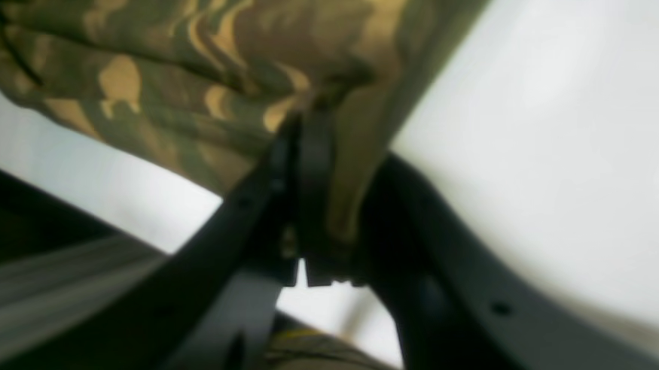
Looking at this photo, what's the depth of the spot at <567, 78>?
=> The camera's distance to the spot at <567, 78> comes out to 4.2 inches.
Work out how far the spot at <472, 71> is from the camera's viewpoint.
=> The estimated depth of the spot at <472, 71> from the camera is 4.6 inches.
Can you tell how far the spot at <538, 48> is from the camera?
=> The spot at <538, 48> appears at a camera distance of 4.3 inches.
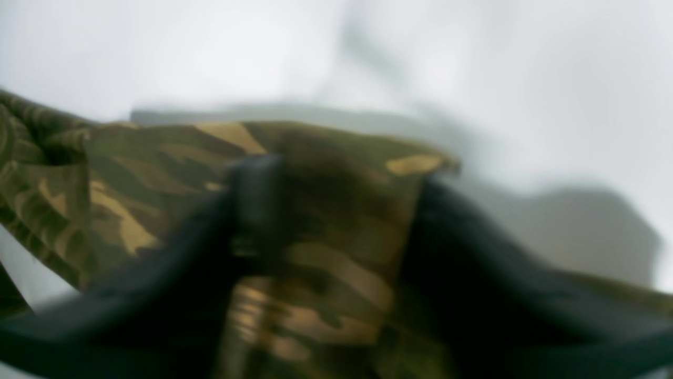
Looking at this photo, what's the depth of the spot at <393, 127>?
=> The camera's distance to the spot at <393, 127> comes out to 4.8 inches.
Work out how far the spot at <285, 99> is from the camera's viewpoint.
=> The estimated depth of the spot at <285, 99> from the camera is 5.6 inches.
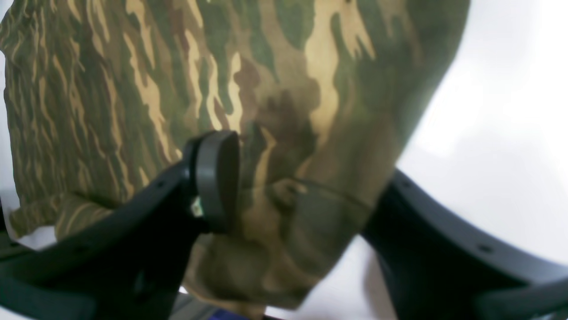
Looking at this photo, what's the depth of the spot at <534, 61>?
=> The camera's distance to the spot at <534, 61> comes out to 3.2 inches.
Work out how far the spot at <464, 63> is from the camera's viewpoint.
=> The estimated depth of the spot at <464, 63> from the camera is 3.6 inches.
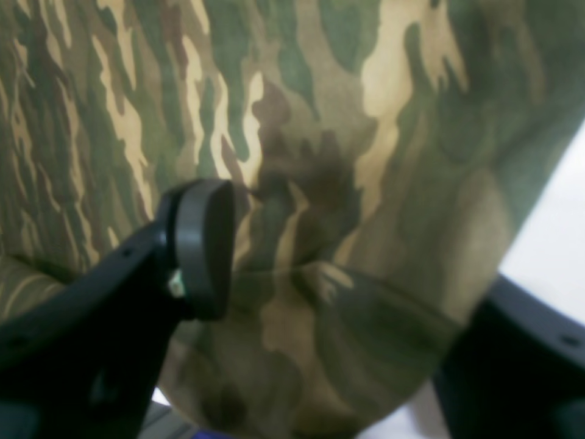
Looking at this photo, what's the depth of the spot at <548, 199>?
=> The camera's distance to the spot at <548, 199> comes out to 3.6 inches.
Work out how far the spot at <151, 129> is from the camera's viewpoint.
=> The estimated depth of the spot at <151, 129> from the camera is 6.4 inches.
